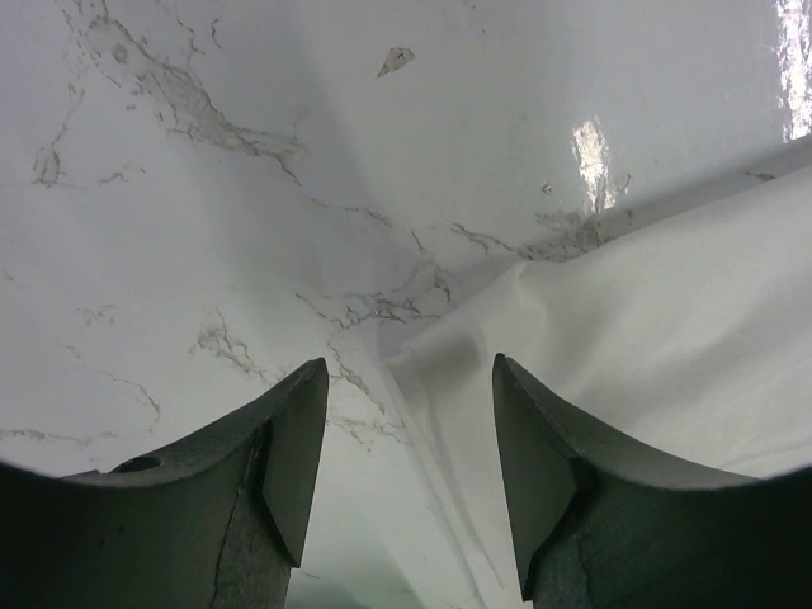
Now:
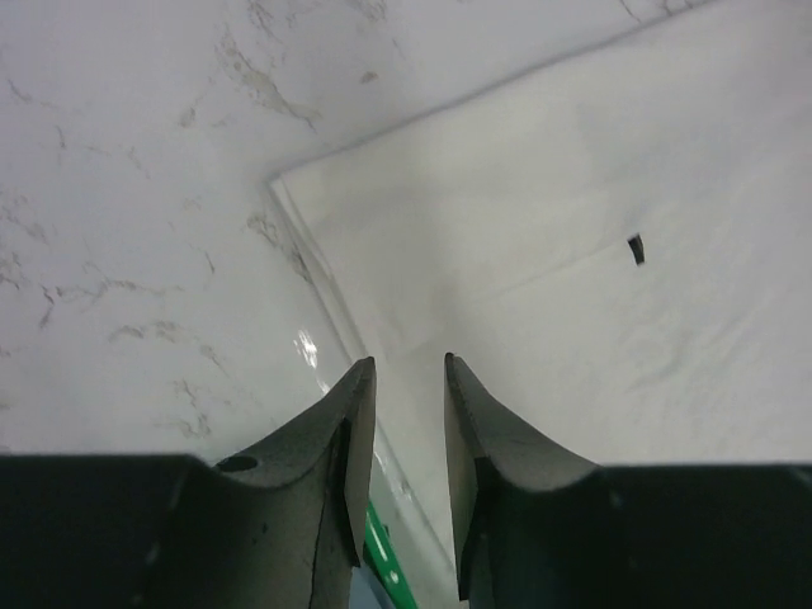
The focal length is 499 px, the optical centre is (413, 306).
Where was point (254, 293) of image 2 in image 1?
hidden
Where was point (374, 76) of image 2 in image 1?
[409, 57]
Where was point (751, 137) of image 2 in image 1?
out of view
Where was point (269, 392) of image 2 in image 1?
hidden
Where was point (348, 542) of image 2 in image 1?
on the gripper
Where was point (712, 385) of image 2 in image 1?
out of view
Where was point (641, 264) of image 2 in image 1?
out of view
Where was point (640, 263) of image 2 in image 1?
out of view
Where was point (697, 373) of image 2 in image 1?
out of view
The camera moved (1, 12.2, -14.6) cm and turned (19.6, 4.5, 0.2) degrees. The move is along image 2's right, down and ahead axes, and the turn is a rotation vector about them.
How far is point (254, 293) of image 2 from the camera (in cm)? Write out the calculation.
In image 1: hidden, so can't triangulate
Estimated depth ≈ 30.8 cm
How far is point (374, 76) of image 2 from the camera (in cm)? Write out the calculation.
In image 1: (409, 57)
Lens distortion: small
Without the rotation = (409, 57) rotated by (-19.6, -4.5, -0.2) degrees = (371, 245)
Parallax in y = 245 - 76 = 169 px
Pixels from centre = 245 - 306 = -61 px
Depth = (focal length · move down - pixels from centre · move ahead) / parallax = (499 · 12.2 - (-61) · (-14.6)) / 169 = (6087.8 - 890.6) / 169 = 5197.2 / 169 = 30.8 cm
